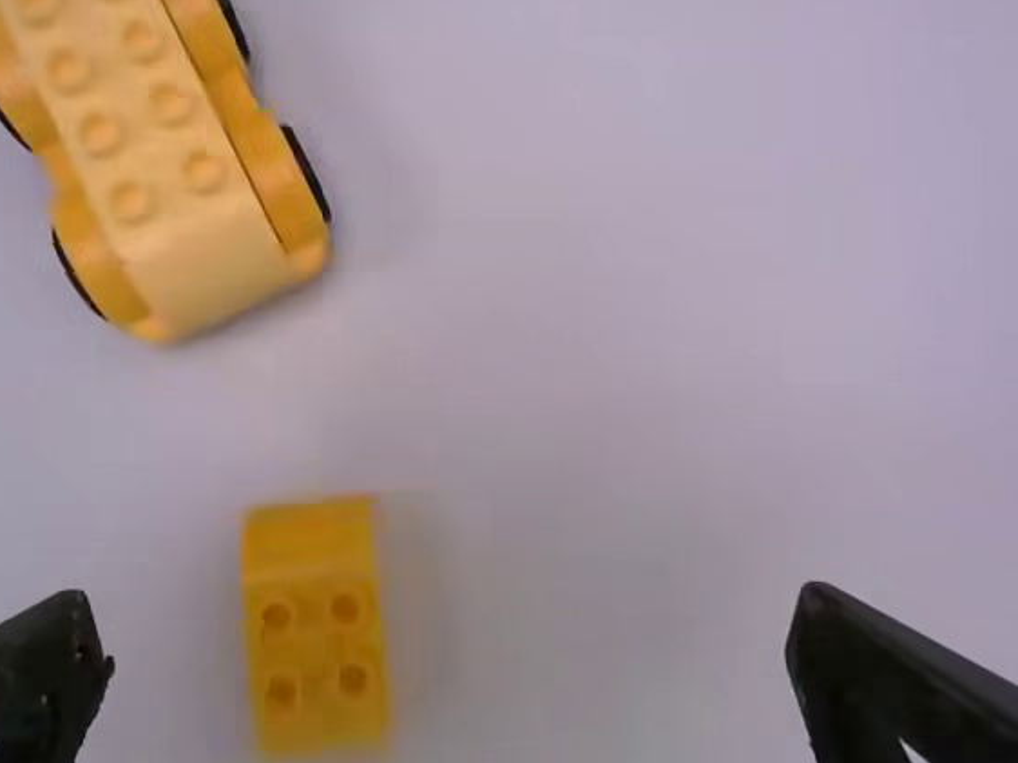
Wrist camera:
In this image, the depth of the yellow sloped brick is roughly 6.3 inches.
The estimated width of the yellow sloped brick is 1.2 inches.
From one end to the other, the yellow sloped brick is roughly 2.2 inches.
